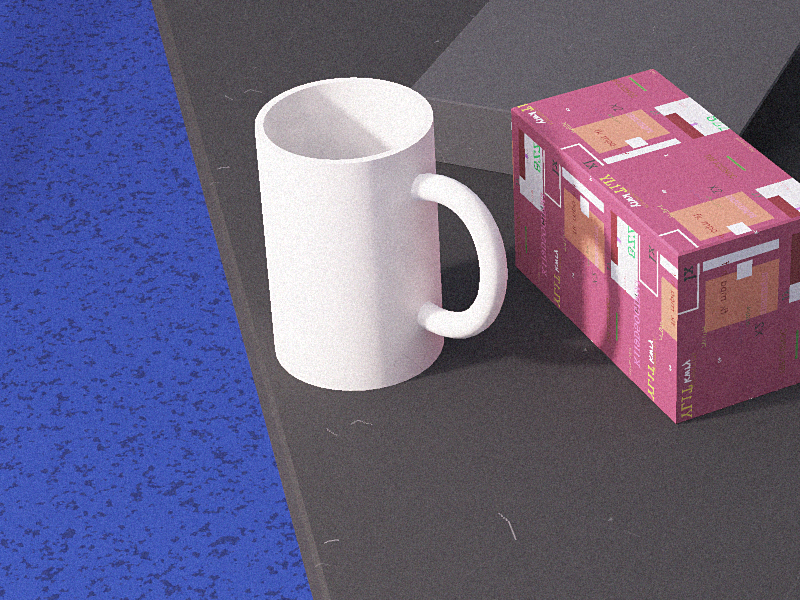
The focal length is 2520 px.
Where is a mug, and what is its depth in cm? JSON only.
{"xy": [363, 234], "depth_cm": 91.7}
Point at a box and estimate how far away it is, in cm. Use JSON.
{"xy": [661, 240], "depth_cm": 89.4}
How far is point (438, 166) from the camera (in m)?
1.094
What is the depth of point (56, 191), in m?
2.694
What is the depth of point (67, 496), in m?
2.236
